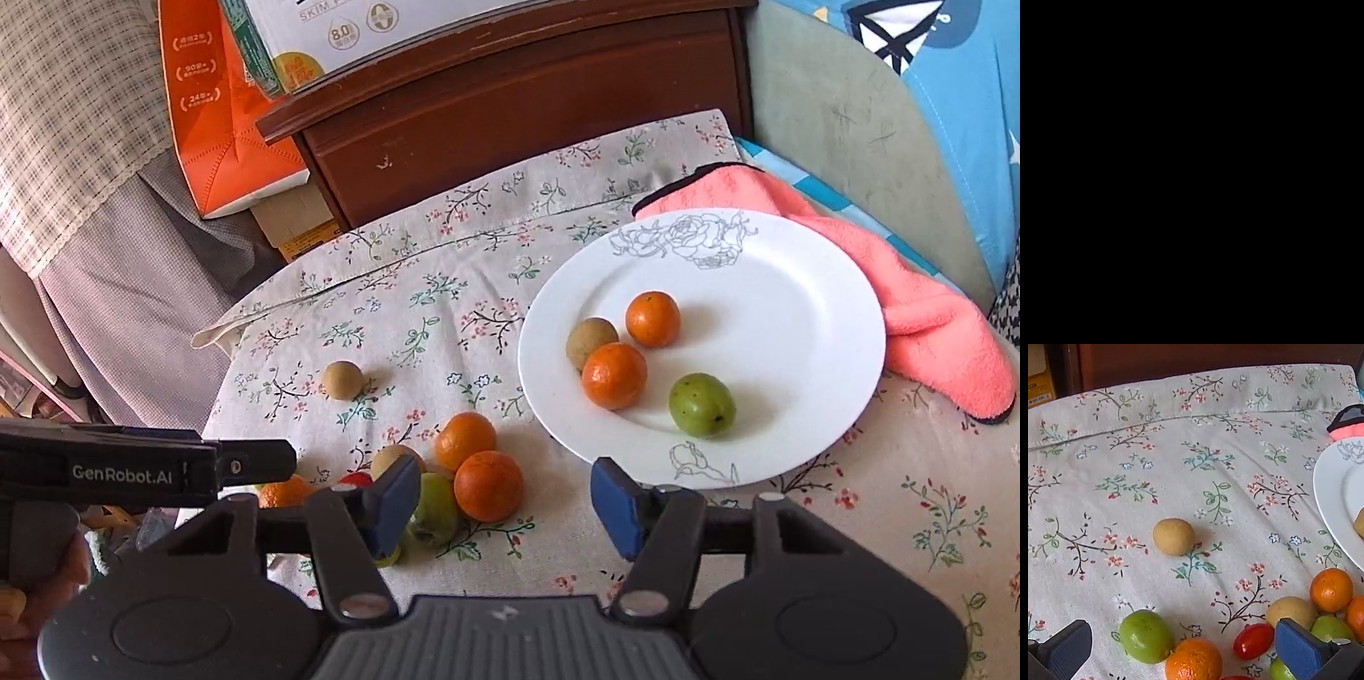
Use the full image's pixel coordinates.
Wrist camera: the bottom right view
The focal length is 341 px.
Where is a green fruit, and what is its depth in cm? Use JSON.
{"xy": [1146, 636], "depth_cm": 18.0}
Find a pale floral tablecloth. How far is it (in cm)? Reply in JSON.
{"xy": [1093, 483], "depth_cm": 28.2}
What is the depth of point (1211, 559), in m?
0.246
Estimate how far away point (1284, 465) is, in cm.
31.3
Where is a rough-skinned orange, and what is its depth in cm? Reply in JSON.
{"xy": [1194, 666], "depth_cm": 17.1}
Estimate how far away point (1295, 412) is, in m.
0.393
